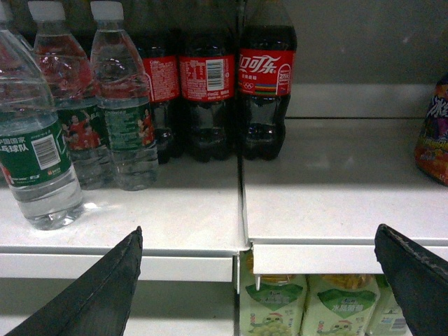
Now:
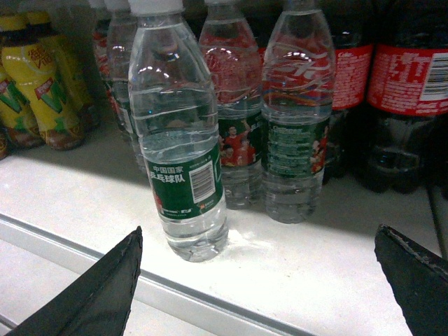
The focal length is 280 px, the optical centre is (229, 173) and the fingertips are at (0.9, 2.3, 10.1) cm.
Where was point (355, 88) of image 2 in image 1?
[169, 86]
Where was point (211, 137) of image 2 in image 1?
[49, 116]
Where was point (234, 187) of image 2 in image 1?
[86, 168]
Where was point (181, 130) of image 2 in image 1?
[21, 110]
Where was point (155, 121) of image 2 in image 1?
out of view
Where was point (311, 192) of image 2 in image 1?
[148, 162]
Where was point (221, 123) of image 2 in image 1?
[63, 113]
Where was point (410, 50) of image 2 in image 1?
[193, 58]
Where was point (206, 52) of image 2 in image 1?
[41, 60]
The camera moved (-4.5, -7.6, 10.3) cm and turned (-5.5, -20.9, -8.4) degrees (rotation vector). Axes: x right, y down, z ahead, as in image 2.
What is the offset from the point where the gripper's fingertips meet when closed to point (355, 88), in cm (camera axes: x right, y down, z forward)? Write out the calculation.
Match in image 1: (169, 86)
Lens distortion: small
With the camera's turn undone = (169, 86) rotated by (5.5, 20.9, 8.4) degrees = (288, 55)
Shift in x = 288 − 355 = -67 px
Pixels from centre = 288 − 229 = 59 px
Depth = (focal length × move right − pixels from centre × move ahead) ÷ shift = (280 × (-4.5) − 59 × 10.3) ÷ (-67) = (-1260 − 607.7) ÷ (-67) = -1867.7 ÷ (-67) = 27.9 cm
Right of the camera = (x − centre x) × depth ÷ focal length = (355 − 229) × 27.9 ÷ 280 = 12.6 cm
Down from the camera = (y − centre y) × depth ÷ focal length = (88 − 173) × 27.9 ÷ 280 = -8.5 cm
From the fingertips = (right, down, depth) − fingertips = (12.6, -8.5, 27.9) − (0.9, 2.3, 10.1) = (11.7, -10.8, 17.8) cm
Would closing now pinch that exact spot? no
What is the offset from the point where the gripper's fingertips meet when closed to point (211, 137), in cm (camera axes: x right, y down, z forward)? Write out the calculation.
Match in image 1: (49, 116)
Lens distortion: small
With the camera's turn undone = (49, 116) rotated by (5.5, 20.9, 8.4) degrees = (178, 81)
Shift in y = 81 − 137 = -56 px
Pixels from centre = 81 − 173 = -92 px
Depth = (focal length × move down − pixels from centre × move ahead) ÷ shift = (280 × (-7.6) − (-92) × 10.3) ÷ (-56) = (-2128 − (-947.6)) ÷ (-56) = -1180.4 ÷ (-56) = 21.1 cm
Right of the camera = (x − centre x) × depth ÷ focal length = (211 − 229) × 21.1 ÷ 280 = -1.4 cm
Down from the camera = (y − centre y) × depth ÷ focal length = (137 − 173) × 21.1 ÷ 280 = -2.7 cm
From the fingertips = (right, down, depth) − fingertips = (-1.4, -2.7, 21.1) − (0.9, 2.3, 10.1) = (-2.3, -5.0, 11.0) cm
Would closing now pinch that exact spot? no
